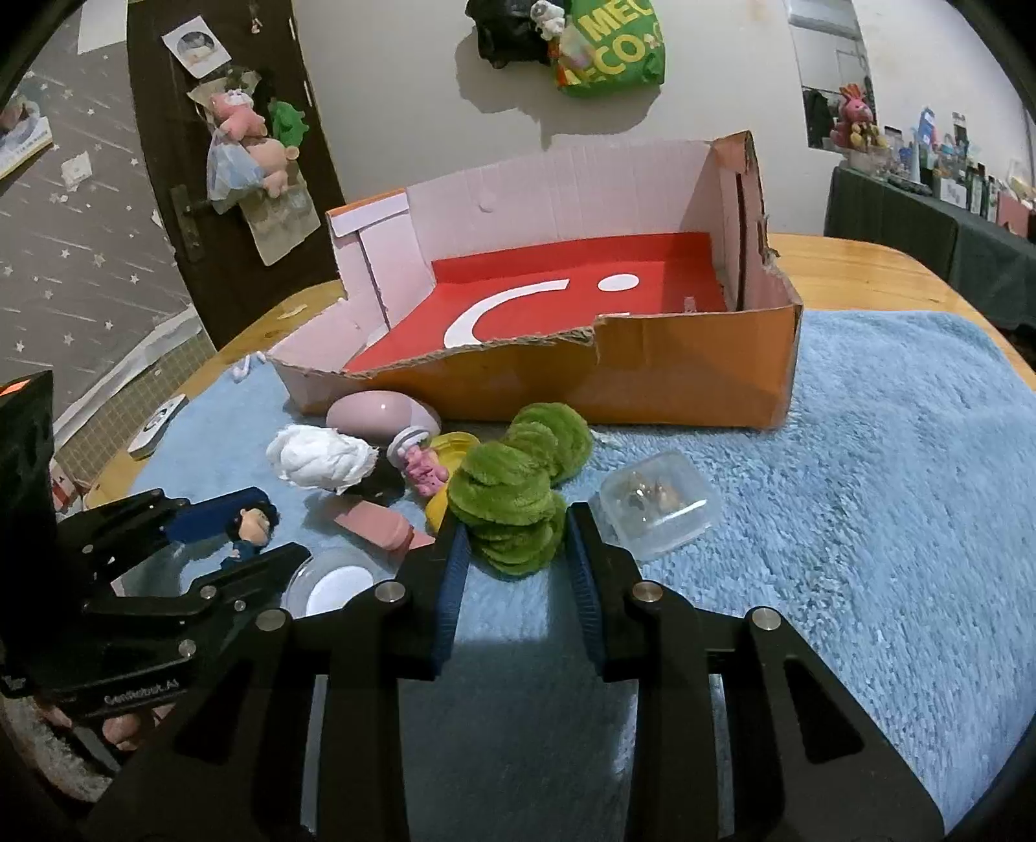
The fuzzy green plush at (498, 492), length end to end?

5.4 centimetres.

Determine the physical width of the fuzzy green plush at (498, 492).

3.3 centimetres.

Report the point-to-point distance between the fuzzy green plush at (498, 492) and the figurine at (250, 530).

12.8 centimetres.

